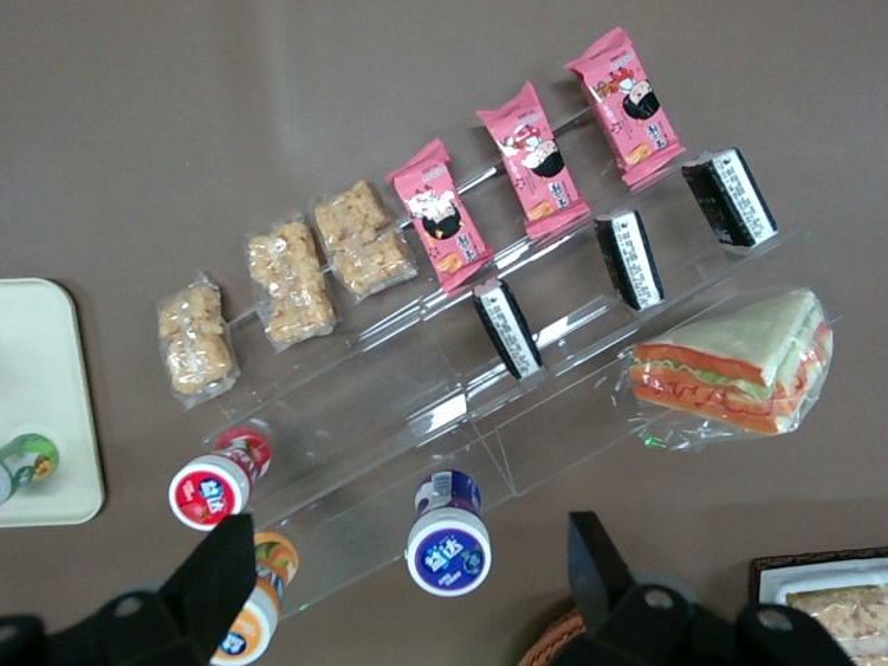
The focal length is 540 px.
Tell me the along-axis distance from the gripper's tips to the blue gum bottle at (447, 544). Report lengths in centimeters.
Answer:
17.4cm.
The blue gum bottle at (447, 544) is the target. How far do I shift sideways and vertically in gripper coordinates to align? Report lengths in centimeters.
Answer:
Right by 0.7cm, down by 10.4cm.
